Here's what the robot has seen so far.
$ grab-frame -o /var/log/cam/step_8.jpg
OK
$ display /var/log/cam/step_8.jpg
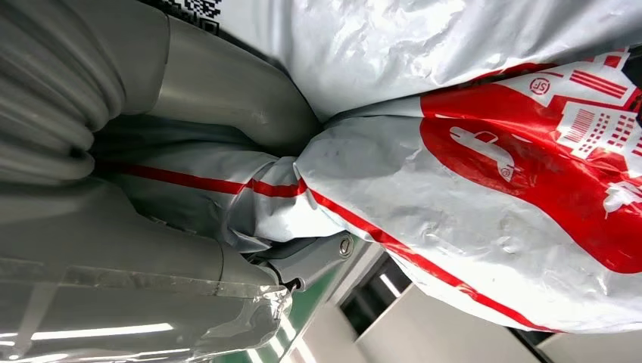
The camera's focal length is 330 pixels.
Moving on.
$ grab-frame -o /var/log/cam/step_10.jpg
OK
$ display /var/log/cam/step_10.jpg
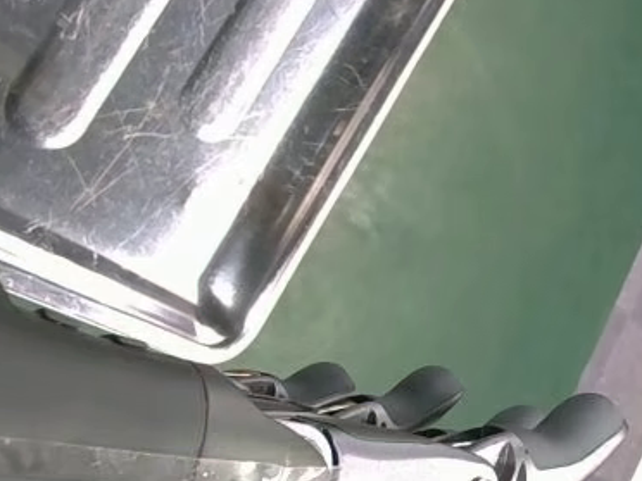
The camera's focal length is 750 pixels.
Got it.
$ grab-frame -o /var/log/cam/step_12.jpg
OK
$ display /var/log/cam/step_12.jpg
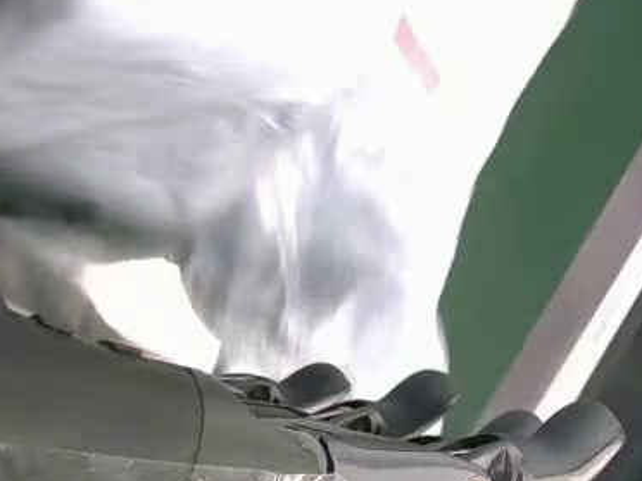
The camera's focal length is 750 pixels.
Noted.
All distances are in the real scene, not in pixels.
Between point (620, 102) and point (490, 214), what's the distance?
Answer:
about 0.6 feet
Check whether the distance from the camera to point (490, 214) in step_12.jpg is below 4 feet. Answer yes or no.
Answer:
yes
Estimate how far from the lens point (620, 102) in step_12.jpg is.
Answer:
about 2.1 feet
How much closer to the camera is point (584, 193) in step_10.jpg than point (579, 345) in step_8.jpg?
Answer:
6.5 feet
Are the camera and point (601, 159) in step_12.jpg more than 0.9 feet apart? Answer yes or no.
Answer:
yes
